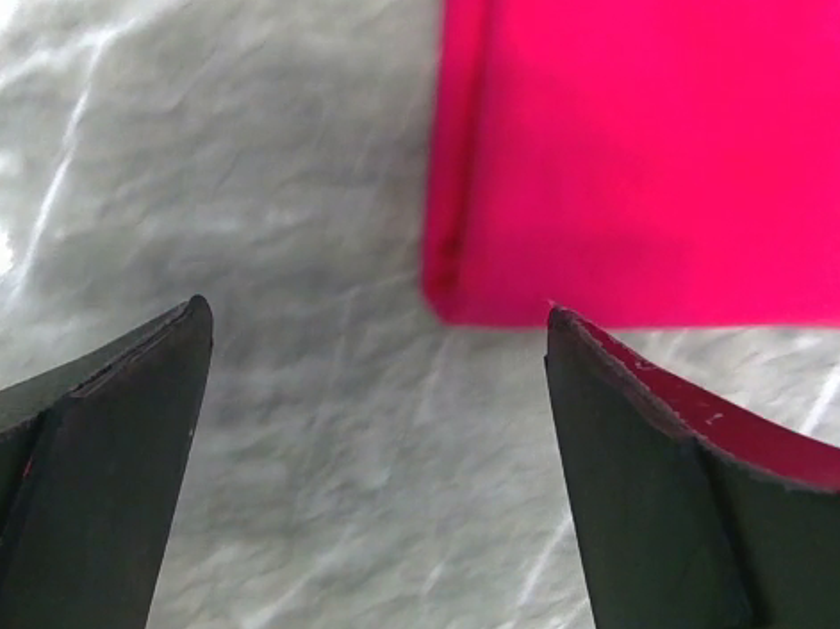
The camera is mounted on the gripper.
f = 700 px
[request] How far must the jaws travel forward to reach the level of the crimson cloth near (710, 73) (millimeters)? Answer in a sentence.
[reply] Along where the gripper points, the separation between its tips and the crimson cloth near (710, 73) is 81 mm.
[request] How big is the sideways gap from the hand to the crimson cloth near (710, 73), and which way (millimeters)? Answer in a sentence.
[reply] The side-to-side move that centers the gripper on the crimson cloth near (710, 73) is 92 mm to the right.
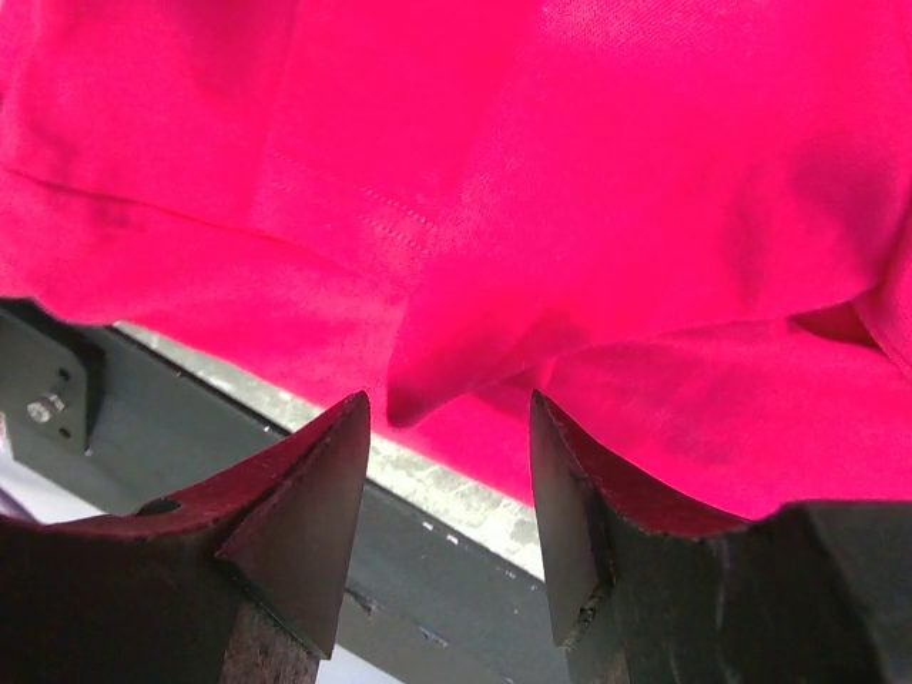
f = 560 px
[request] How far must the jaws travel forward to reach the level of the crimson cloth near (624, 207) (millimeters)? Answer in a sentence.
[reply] Along where the gripper points, the separation between its tips and the crimson cloth near (624, 207) is 16 mm.
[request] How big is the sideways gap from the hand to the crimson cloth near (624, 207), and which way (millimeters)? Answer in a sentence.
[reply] The side-to-side move that centers the gripper on the crimson cloth near (624, 207) is 38 mm to the right.
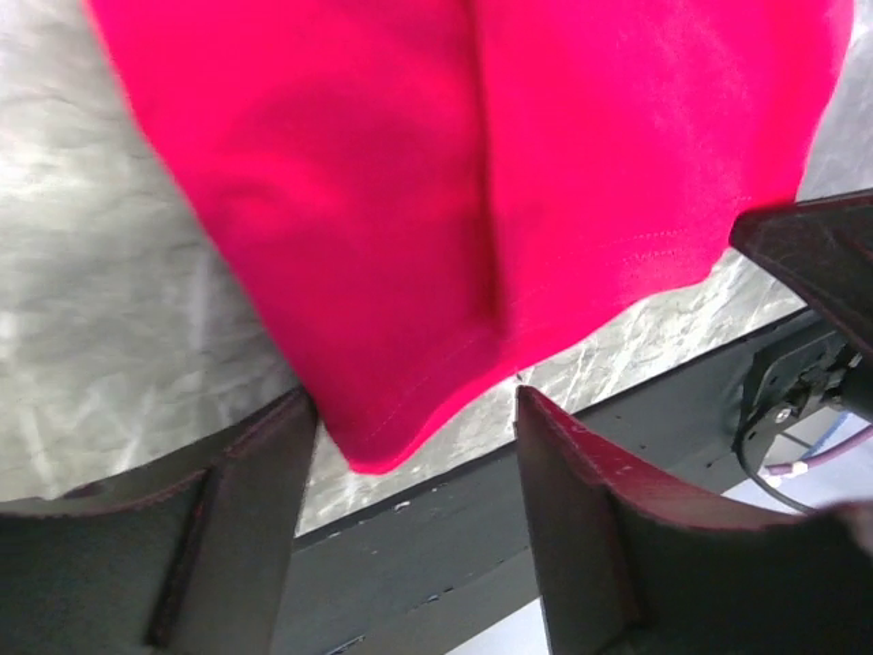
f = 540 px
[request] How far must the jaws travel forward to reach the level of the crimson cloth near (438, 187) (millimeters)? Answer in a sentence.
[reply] Along where the gripper points, the separation between its tips and the crimson cloth near (438, 187) is 30 mm.
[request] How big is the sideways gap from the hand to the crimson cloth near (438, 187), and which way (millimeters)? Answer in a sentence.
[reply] The side-to-side move that centers the gripper on the crimson cloth near (438, 187) is 6 mm to the right.
